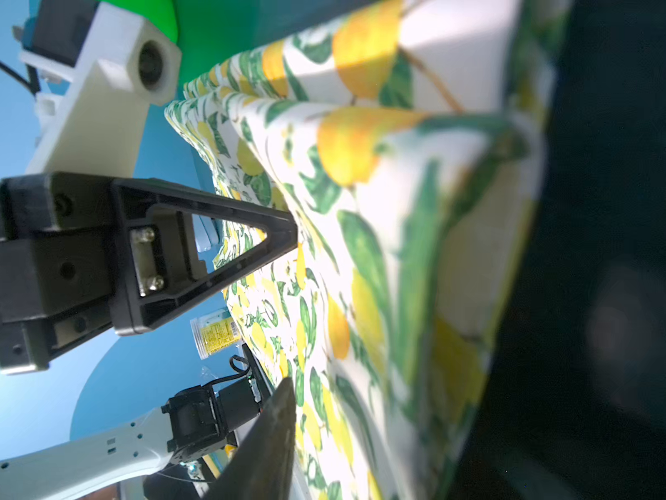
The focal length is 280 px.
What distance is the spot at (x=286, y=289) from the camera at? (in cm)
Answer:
Estimated at 16.7 cm.
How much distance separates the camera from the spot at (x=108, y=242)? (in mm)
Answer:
Roughly 119 mm.
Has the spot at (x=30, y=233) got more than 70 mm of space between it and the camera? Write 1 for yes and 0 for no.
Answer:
1
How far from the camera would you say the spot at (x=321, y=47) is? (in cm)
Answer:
Roughly 6.5 cm from the viewpoint.
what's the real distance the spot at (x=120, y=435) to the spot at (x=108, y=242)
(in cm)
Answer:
roughly 40.7 cm
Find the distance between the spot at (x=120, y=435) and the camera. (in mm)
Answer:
I'd estimate 393 mm.
